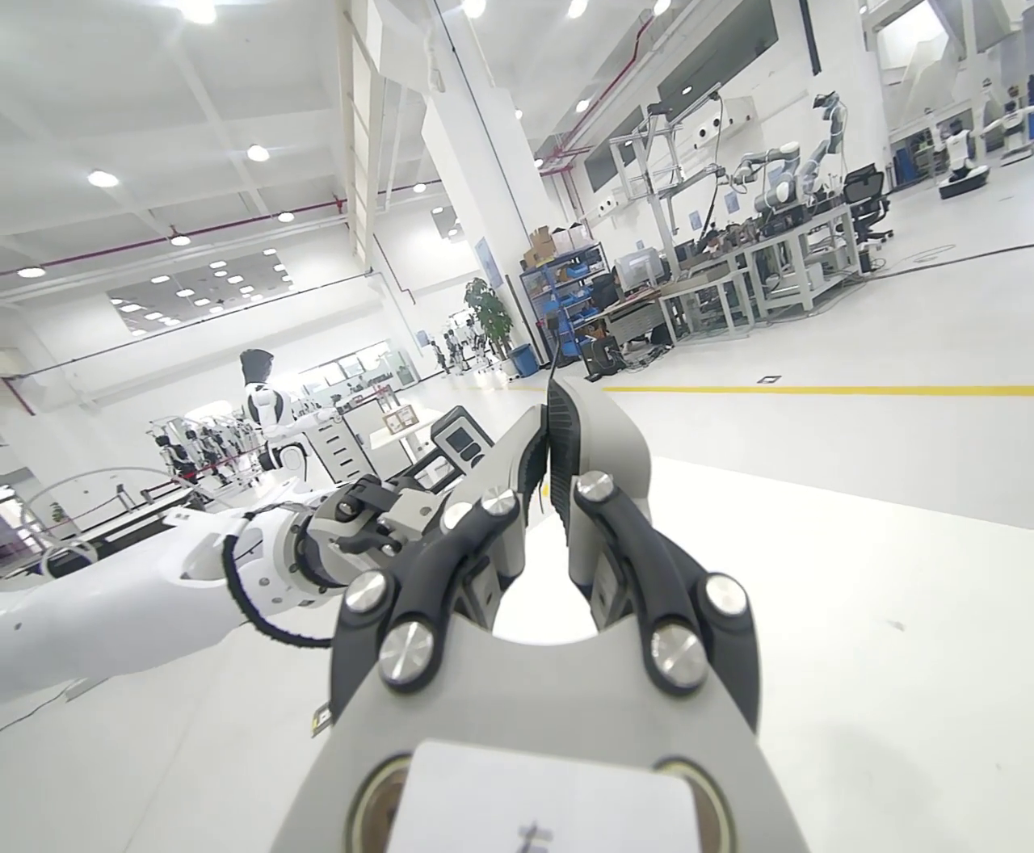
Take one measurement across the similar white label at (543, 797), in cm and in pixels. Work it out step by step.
True size ≈ 3.7 cm
Opposite edges: (401, 797), (694, 797)
Apparent size = 694 − 401 = 293 px
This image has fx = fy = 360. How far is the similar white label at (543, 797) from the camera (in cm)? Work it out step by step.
Distance from the camera = focal length × true size ÷ apparent size = 360 × 3.7 ÷ 293 = 4.5 cm
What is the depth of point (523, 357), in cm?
519.2
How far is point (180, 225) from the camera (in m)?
5.555
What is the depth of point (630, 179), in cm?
439.5
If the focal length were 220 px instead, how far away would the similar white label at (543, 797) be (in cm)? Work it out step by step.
Distance from the camera = focal length × true size ÷ apparent size = 220 × 3.7 ÷ 293 = 2.8 cm
